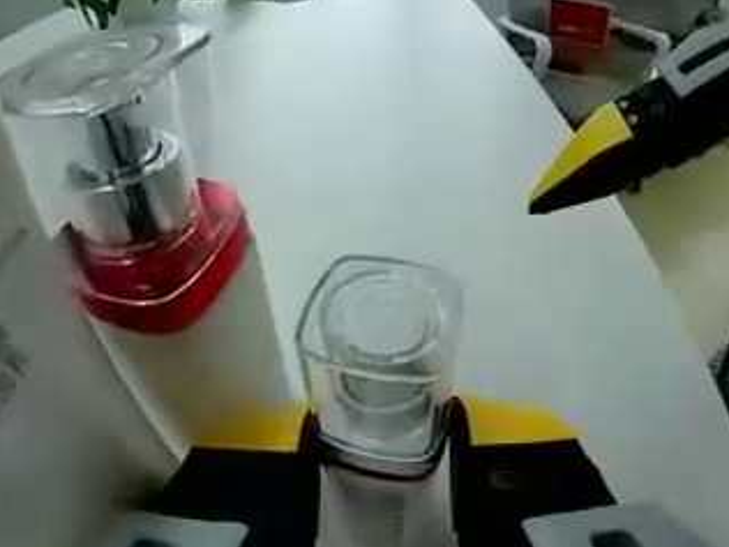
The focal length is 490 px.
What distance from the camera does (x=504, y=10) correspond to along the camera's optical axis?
2036mm

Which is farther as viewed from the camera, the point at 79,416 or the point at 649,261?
the point at 649,261

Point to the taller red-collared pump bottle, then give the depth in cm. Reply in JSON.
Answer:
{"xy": [148, 236], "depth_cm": 8.4}

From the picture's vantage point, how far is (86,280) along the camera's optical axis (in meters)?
0.08

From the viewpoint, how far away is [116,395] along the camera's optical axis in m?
0.08

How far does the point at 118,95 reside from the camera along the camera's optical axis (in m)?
0.07

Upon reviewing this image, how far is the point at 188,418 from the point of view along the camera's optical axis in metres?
0.10

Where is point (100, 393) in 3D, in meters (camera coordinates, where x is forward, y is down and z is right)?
(0.077, 0.024, -0.047)

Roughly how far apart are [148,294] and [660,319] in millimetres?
251

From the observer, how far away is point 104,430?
3.03 inches

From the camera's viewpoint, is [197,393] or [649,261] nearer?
[197,393]

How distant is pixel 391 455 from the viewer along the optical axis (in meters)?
0.10

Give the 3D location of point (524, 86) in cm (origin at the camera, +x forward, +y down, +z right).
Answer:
(47.5, -19.6, 17.3)

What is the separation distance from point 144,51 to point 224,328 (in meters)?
0.06

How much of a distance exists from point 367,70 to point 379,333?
1.632 ft

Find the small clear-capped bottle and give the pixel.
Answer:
(379,363)

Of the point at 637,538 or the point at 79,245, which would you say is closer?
the point at 637,538

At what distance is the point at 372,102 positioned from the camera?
450 millimetres

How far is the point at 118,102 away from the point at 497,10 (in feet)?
7.94
